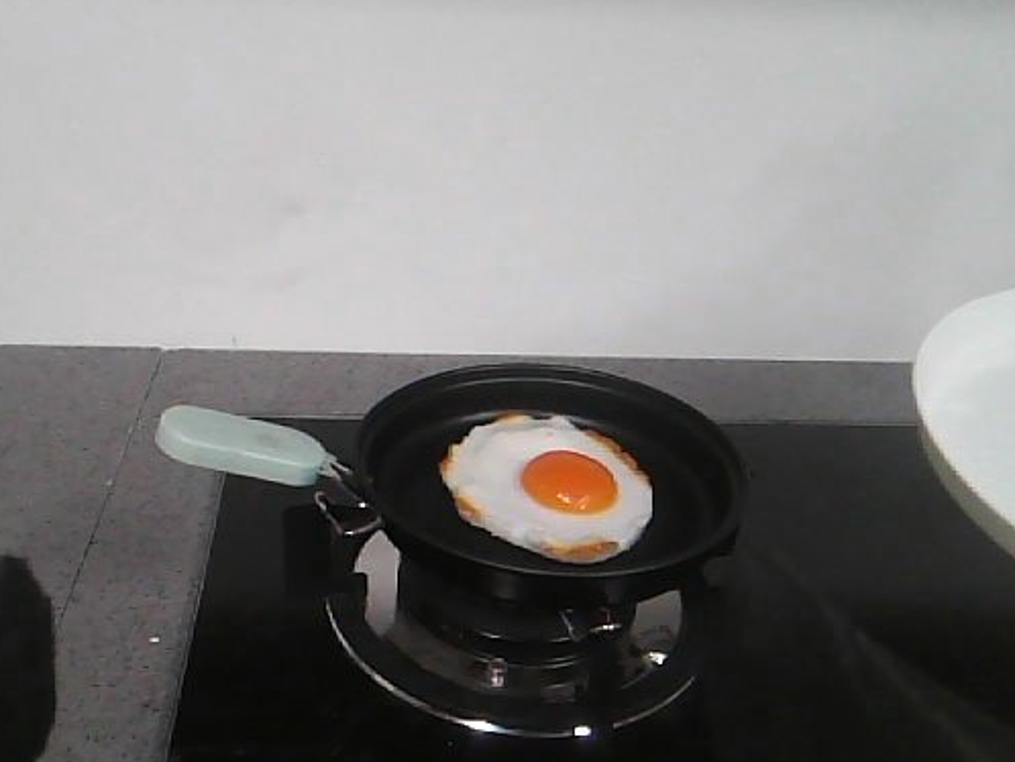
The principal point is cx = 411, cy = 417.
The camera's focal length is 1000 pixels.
Could you estimate the x, y, z coordinates of the light green handle relative to the camera? I'd like them in cm, and the axes are x right, y forward, z up.

-8.0, 37.4, -0.7

From the gripper camera's point of view, where exactly is the burner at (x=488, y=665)? Please answer with x, y, z in cm using the axes x right, y forward, z up.

3.2, 41.6, -10.3

Express the location of the egg relative to the camera as a 3D vector in cm, with the axes being x right, y forward, z up.

5.8, 42.3, -2.8

